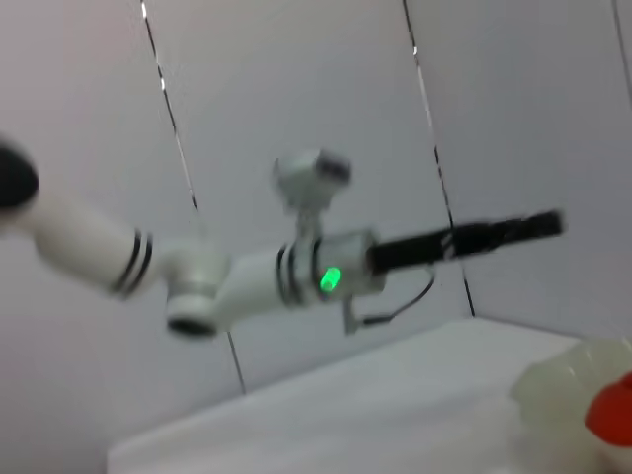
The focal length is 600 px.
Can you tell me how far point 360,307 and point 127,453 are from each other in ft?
1.290

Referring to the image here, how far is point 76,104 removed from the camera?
824mm

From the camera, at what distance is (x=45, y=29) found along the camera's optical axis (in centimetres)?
81.3

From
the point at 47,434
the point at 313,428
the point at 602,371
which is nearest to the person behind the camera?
the point at 602,371

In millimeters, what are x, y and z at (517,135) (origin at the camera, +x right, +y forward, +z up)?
(253, 778, 133)

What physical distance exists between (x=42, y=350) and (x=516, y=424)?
0.610 metres

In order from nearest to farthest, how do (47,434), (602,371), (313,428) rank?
(602,371) → (313,428) → (47,434)

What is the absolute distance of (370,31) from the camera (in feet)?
3.082

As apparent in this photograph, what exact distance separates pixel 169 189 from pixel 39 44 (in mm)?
252

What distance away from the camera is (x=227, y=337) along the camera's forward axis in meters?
0.887

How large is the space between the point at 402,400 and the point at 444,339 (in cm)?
22.2

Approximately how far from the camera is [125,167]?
2.768ft

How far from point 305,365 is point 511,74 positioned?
508 mm

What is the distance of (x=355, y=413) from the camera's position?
697 mm

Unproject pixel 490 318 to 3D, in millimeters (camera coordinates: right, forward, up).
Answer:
(265, 950, -127)

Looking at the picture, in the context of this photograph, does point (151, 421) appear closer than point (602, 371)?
No

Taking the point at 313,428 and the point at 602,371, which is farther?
the point at 313,428

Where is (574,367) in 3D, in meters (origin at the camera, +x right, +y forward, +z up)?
(0.227, 0.546, -0.117)

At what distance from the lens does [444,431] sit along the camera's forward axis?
0.595 metres

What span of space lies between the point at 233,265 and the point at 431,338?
0.451 m

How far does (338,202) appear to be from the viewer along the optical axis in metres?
0.934

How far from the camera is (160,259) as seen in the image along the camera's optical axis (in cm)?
56.2

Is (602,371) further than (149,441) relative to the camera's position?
No
